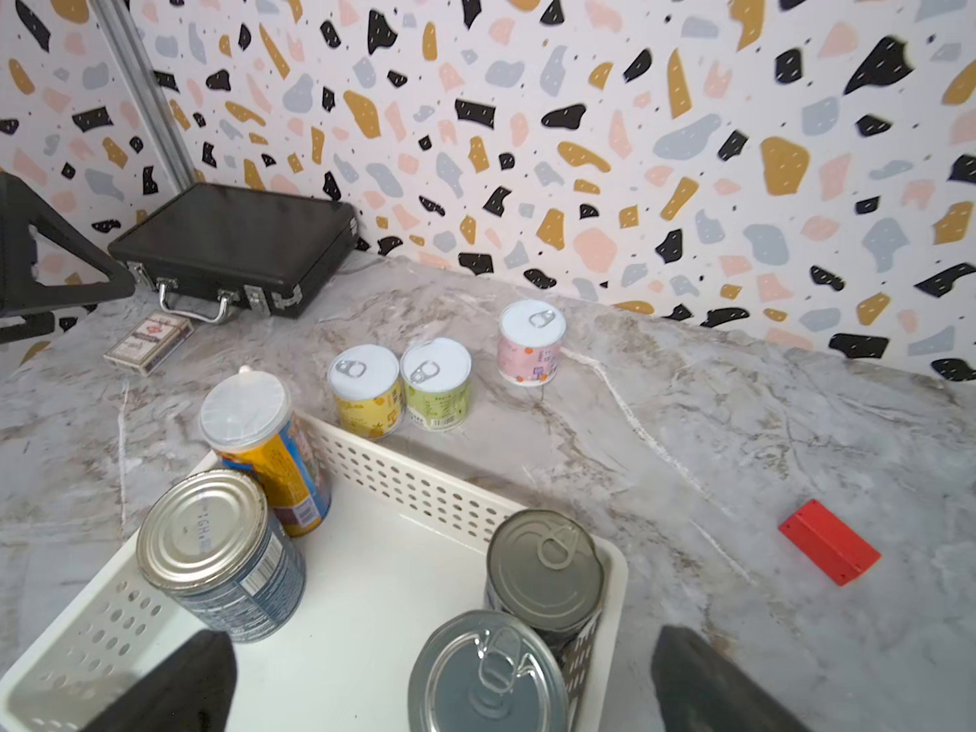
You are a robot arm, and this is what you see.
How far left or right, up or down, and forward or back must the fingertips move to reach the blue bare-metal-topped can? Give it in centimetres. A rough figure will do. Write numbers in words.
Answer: right: two centimetres, down: sixteen centimetres, forward: eight centimetres
